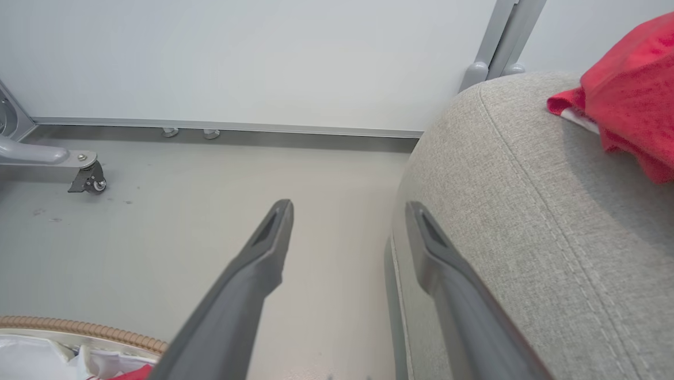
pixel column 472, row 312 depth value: 6 cm
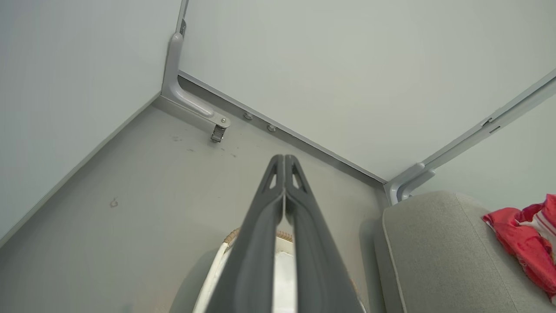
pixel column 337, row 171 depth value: 91 cm
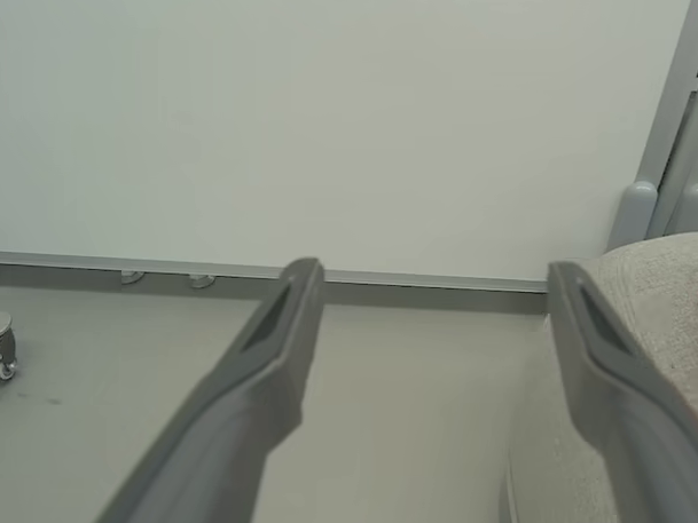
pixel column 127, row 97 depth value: 62 cm
